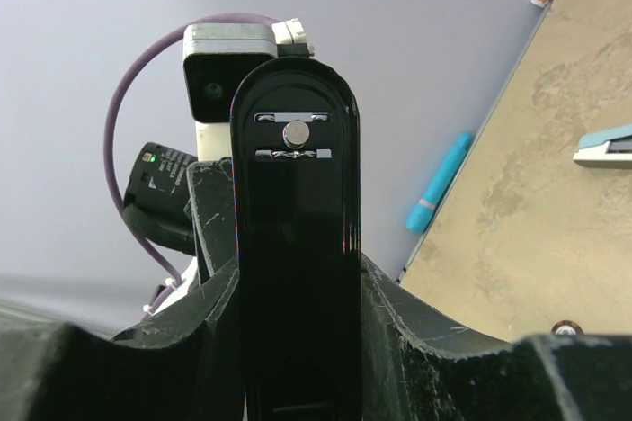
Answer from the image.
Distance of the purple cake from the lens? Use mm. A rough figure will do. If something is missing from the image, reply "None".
None

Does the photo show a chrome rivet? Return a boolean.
true

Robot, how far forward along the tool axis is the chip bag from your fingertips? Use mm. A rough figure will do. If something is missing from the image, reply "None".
None

